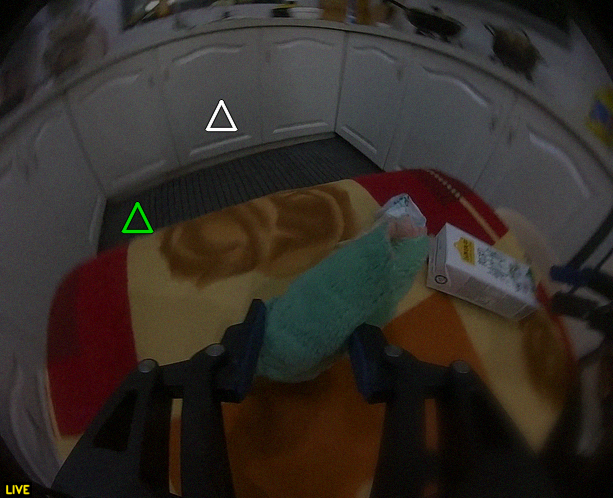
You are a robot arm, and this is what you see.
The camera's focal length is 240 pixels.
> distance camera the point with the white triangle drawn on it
37.7 inches
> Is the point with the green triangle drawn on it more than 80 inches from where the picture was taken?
nope
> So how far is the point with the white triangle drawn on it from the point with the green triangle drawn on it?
24.5 inches
